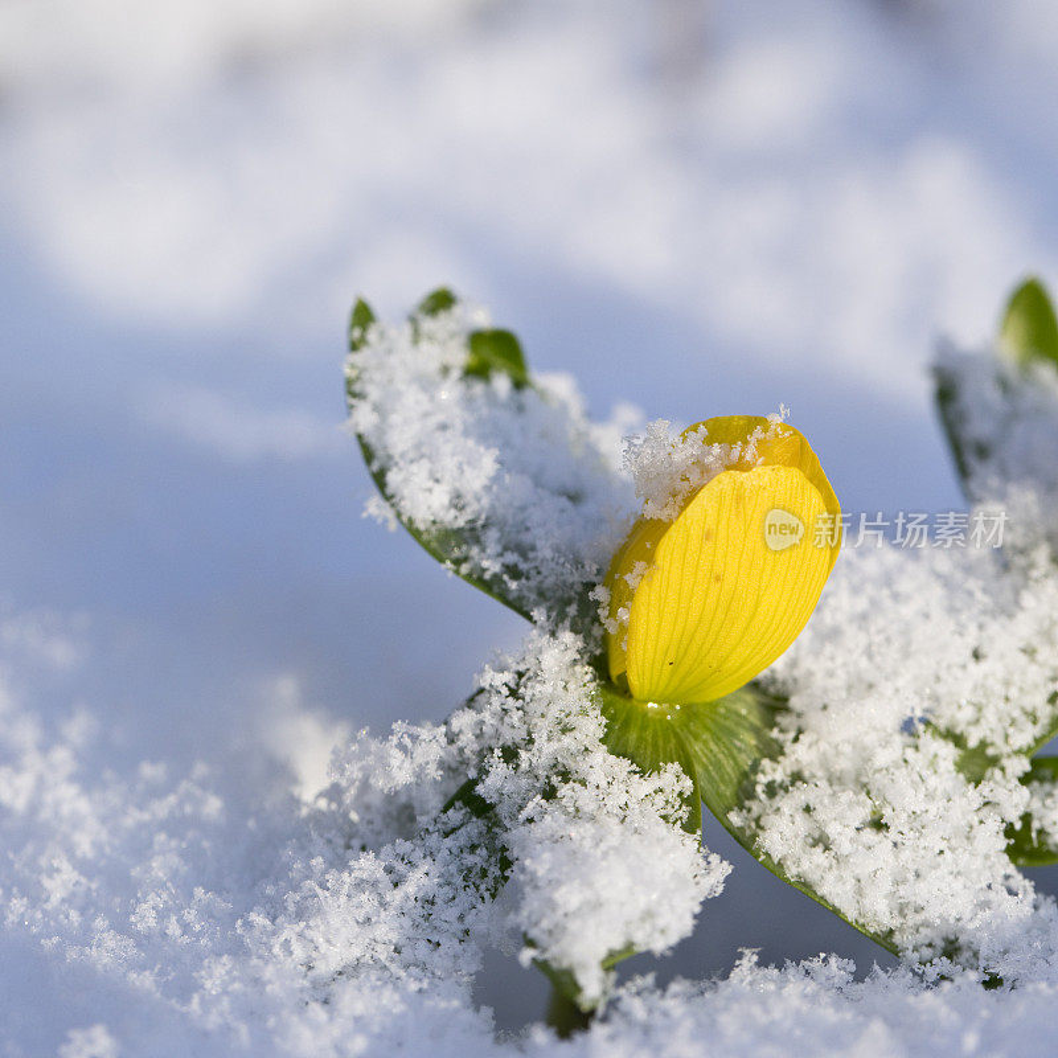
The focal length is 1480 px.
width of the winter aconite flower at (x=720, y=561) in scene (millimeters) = 12
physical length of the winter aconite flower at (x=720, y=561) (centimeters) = 1.9
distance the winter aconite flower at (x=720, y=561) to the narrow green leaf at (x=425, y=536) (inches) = 0.9
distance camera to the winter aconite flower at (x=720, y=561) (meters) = 0.093
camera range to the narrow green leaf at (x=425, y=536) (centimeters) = 10.5
